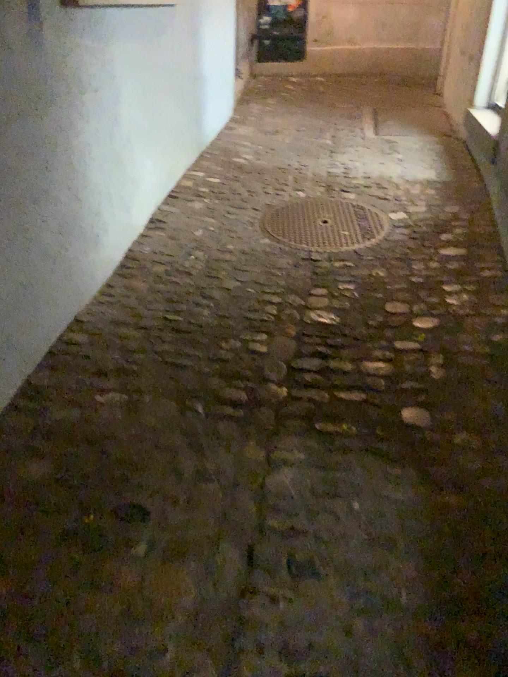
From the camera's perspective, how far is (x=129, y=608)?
1253mm

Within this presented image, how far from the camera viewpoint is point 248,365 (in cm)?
201

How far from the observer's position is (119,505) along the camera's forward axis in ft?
4.88

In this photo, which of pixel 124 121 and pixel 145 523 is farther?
pixel 124 121

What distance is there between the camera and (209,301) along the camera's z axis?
2.37 metres

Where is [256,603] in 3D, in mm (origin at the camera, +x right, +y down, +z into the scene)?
(8, 615, 1266)

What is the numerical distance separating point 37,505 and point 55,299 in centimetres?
82

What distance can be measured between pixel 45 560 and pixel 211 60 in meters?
3.68

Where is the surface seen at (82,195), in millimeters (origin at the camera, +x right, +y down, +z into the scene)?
(-672, -533, 2201)

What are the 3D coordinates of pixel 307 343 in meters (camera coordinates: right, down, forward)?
(0.20, 0.05, 2.12)

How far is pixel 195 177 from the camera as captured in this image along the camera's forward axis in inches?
140

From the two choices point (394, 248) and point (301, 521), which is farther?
point (394, 248)

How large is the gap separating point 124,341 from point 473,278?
156 cm

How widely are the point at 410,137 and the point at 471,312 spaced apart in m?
2.66

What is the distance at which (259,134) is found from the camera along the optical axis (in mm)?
4453

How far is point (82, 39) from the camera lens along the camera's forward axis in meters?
2.14

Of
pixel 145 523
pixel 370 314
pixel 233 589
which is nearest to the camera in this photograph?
pixel 233 589

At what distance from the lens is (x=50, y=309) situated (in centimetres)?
201

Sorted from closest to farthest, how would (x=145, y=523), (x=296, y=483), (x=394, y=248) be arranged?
(x=145, y=523), (x=296, y=483), (x=394, y=248)

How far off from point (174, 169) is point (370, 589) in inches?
110

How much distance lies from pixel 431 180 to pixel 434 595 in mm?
2918

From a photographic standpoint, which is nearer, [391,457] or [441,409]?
[391,457]

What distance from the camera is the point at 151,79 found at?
2.91 m
